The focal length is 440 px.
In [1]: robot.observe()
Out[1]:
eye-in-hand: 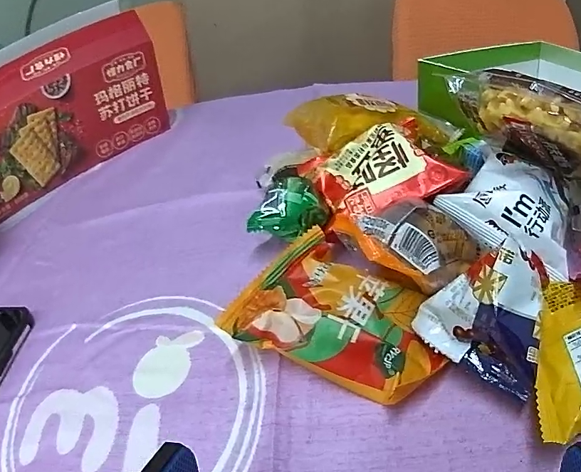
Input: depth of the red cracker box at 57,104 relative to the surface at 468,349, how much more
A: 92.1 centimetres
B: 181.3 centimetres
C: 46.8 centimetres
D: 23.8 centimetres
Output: D: 23.8 centimetres
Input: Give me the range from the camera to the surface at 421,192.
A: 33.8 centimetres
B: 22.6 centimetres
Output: B: 22.6 centimetres
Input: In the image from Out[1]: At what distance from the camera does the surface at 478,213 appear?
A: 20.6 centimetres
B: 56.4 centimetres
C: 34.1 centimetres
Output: A: 20.6 centimetres
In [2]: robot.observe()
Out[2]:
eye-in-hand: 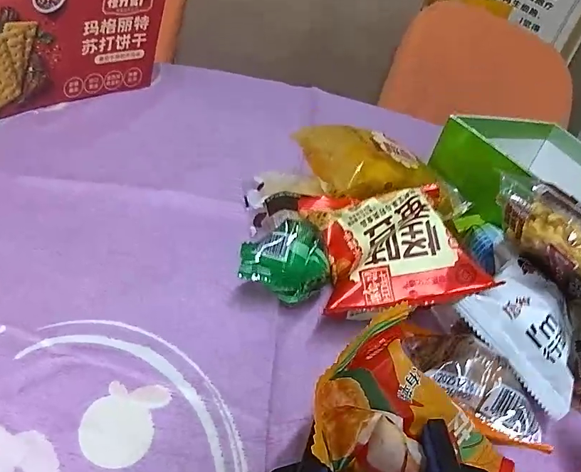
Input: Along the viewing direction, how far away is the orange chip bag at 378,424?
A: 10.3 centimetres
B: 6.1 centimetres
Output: A: 10.3 centimetres
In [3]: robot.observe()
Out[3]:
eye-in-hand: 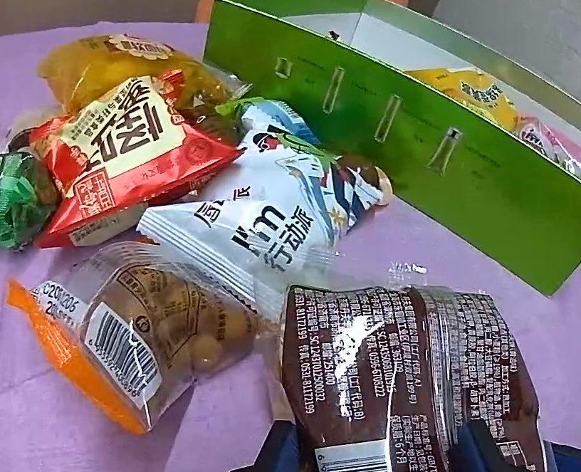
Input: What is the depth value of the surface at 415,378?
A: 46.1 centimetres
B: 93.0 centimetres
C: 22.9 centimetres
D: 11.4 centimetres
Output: D: 11.4 centimetres
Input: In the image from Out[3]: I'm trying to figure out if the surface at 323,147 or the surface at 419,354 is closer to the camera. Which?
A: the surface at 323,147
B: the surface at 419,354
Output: B: the surface at 419,354
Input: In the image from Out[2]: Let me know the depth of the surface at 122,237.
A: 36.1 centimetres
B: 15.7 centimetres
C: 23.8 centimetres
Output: C: 23.8 centimetres
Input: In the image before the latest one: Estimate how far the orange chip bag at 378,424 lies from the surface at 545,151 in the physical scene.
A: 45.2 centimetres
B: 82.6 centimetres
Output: A: 45.2 centimetres
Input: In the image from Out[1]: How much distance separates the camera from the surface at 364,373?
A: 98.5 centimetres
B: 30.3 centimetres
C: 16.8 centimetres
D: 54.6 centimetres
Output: C: 16.8 centimetres
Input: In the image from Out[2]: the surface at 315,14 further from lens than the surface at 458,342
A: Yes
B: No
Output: A: Yes
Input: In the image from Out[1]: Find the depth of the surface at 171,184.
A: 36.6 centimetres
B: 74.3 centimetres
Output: A: 36.6 centimetres
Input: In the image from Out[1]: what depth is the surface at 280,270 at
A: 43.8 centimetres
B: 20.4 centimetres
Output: B: 20.4 centimetres
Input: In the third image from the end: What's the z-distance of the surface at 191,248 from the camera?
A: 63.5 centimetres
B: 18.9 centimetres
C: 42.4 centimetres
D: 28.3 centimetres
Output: D: 28.3 centimetres
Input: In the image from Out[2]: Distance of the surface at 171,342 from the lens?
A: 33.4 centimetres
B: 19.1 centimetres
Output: B: 19.1 centimetres
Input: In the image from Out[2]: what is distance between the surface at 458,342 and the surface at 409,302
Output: 3.0 centimetres.
